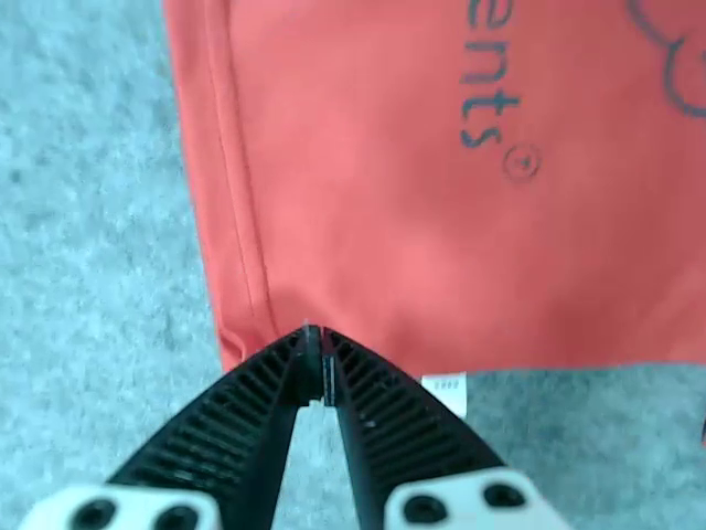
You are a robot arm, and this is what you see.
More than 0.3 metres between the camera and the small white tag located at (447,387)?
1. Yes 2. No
2. No

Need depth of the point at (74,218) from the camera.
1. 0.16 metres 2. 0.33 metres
1. 0.16 metres

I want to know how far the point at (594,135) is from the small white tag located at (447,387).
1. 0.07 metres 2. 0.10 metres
2. 0.10 metres

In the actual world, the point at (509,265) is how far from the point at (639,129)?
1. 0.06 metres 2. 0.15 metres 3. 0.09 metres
1. 0.06 metres

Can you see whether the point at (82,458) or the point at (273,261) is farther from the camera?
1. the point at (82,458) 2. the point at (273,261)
1. the point at (82,458)

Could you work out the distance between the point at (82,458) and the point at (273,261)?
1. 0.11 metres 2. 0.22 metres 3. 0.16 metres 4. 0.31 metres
1. 0.11 metres

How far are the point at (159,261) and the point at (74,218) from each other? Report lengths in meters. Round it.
0.03 metres.

